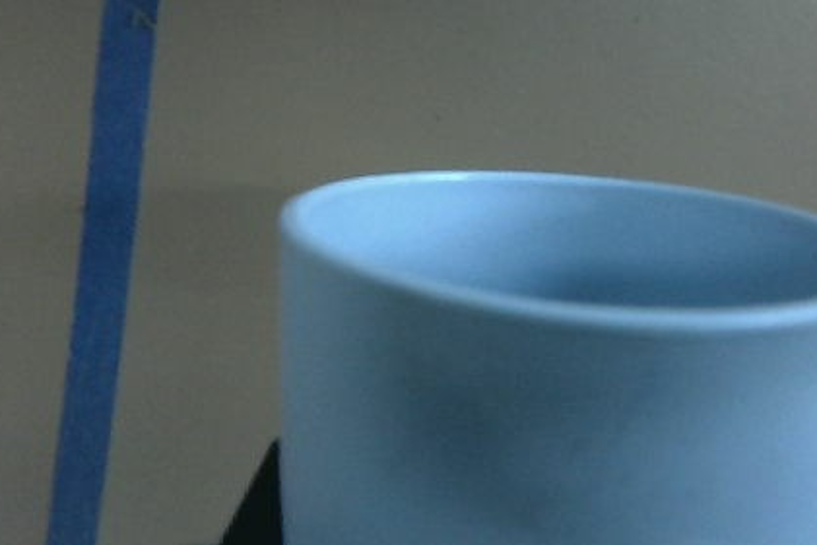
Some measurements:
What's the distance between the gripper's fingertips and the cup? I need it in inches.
2.8 inches
